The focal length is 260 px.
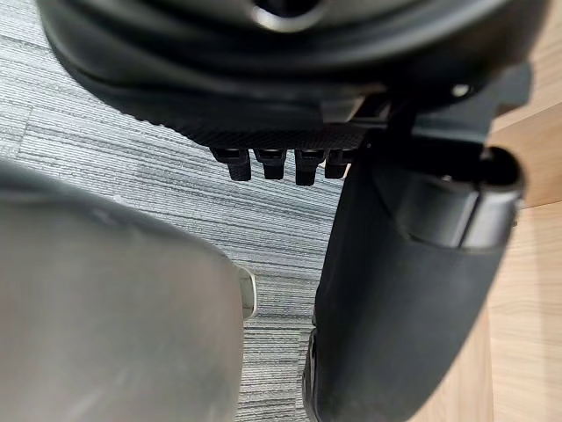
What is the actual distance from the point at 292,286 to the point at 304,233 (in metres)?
0.112

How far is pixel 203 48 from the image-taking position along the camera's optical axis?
0.131ft

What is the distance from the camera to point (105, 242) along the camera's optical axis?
0.281 feet

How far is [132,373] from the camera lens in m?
0.078

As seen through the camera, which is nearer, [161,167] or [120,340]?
[120,340]

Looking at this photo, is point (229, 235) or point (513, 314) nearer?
point (229, 235)

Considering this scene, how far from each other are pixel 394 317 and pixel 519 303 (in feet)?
2.363

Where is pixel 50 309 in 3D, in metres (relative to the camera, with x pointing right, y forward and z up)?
(-0.061, 0.066, -0.022)

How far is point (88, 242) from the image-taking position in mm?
81

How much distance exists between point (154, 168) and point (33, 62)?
0.787 ft

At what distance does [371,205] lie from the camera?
0.051 metres

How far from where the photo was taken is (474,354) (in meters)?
0.571

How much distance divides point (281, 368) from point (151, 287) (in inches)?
18.17

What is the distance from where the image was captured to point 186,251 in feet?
0.400

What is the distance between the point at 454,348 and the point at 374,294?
0.020 m

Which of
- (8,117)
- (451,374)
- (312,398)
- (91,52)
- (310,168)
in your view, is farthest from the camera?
(451,374)

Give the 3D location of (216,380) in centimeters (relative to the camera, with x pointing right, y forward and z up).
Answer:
(-3.1, 10.9, -6.5)

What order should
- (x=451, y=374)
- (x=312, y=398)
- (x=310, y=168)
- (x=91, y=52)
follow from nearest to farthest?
(x=91, y=52)
(x=312, y=398)
(x=310, y=168)
(x=451, y=374)

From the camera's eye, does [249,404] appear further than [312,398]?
Yes

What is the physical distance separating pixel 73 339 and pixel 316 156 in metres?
0.103

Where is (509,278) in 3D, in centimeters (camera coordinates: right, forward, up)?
(49.4, 59.3, -12.4)

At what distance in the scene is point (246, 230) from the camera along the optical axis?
50.5cm

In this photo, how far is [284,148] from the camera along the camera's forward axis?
7.8 centimetres
